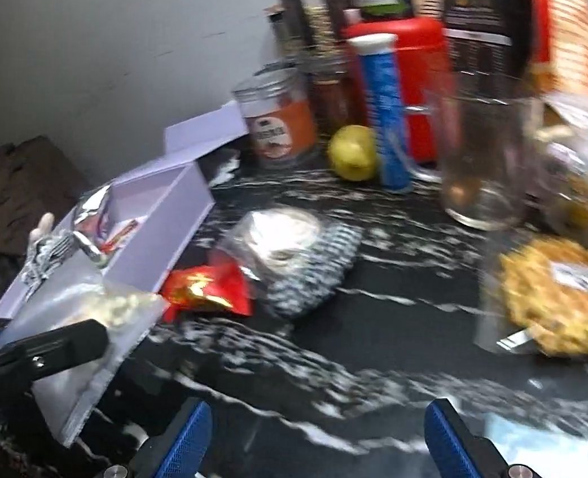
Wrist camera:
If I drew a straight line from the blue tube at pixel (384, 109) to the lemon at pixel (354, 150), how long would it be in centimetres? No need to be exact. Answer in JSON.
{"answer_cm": 6}
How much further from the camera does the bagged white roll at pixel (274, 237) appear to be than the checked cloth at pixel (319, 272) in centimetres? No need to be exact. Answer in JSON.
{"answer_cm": 4}
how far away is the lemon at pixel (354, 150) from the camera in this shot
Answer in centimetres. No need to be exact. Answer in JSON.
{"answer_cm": 32}
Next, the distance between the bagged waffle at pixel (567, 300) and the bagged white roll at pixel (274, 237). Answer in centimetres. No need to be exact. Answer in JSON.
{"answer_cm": 21}
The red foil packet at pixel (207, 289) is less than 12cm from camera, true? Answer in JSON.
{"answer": false}
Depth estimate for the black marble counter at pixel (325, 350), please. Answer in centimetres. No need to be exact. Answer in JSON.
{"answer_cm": 20}
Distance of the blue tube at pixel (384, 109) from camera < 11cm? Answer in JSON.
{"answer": false}
